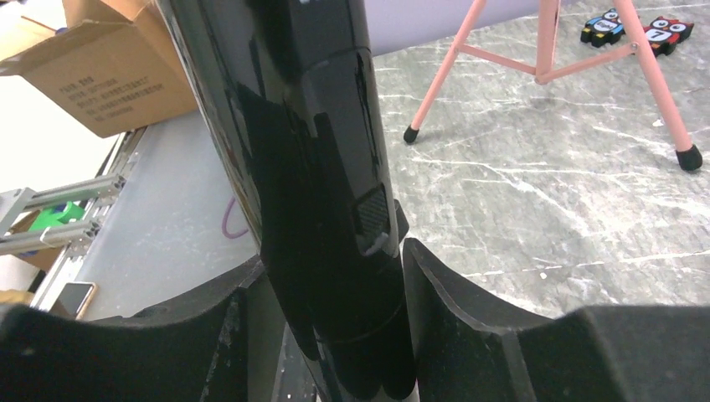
What is the depth value of the cardboard box at (92,71)?
approximately 0.780 m
Compute the depth of the spot at (190,255) in camera coordinates.
approximately 0.581 m
Tell me the distance from the viewpoint to the spot at (610,213).
approximately 0.409 m
depth of the spot at (409,255)
approximately 0.130 m
0.12 m: is the spot at (285,113) farther than that from the camera?
no
